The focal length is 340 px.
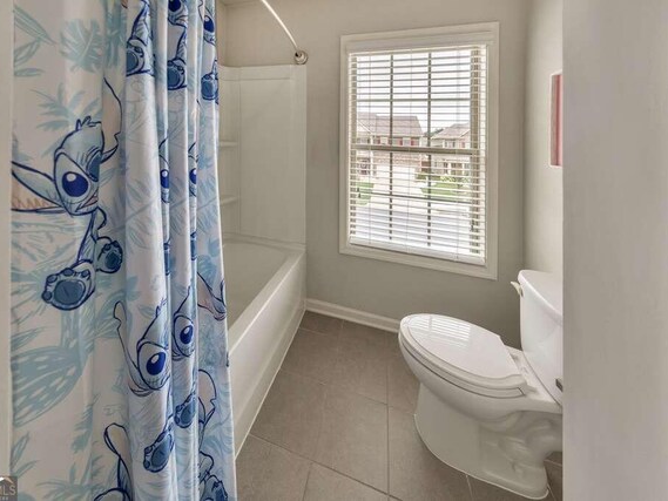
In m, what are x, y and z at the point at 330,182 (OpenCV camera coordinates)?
(-0.03, -0.51, 2.50)

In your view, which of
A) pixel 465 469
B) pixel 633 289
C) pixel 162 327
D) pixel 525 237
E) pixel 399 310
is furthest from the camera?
pixel 399 310

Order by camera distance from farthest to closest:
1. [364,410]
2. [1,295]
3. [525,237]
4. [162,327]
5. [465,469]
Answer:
[525,237], [364,410], [465,469], [162,327], [1,295]

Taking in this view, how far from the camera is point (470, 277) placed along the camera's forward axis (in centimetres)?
224

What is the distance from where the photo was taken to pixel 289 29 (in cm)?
243

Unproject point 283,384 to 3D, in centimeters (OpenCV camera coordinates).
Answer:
(-28, 73, 183)

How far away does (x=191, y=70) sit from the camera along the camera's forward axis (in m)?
0.75

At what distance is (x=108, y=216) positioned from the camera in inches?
24.0

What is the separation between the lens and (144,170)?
0.60 m

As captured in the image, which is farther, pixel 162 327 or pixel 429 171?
pixel 429 171

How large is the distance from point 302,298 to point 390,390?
3.29ft

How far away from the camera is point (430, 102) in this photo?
2.19 m

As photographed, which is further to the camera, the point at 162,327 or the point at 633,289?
the point at 162,327

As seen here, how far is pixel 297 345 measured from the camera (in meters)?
2.21

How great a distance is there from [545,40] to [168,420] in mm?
2231

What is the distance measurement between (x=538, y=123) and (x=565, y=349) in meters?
1.54

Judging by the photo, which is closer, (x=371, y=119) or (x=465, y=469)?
(x=465, y=469)

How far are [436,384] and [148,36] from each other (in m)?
1.40

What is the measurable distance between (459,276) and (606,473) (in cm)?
177

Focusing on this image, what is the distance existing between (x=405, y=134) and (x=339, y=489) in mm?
2013

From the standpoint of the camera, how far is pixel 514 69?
1994 mm

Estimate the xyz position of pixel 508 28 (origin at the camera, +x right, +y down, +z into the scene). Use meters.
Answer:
(1.00, -1.28, 1.99)

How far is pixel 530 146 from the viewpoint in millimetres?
1938
